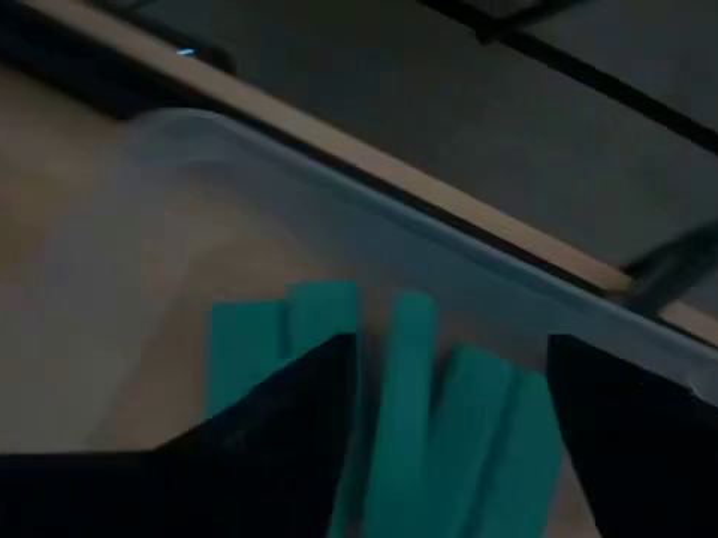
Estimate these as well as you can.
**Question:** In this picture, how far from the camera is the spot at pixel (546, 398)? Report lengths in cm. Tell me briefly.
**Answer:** About 16.8 cm.

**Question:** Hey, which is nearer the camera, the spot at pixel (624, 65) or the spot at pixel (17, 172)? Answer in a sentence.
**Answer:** The spot at pixel (17, 172) is closest.

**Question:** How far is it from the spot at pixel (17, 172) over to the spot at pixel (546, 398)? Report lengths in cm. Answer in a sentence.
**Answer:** I'd say 21.2 cm.

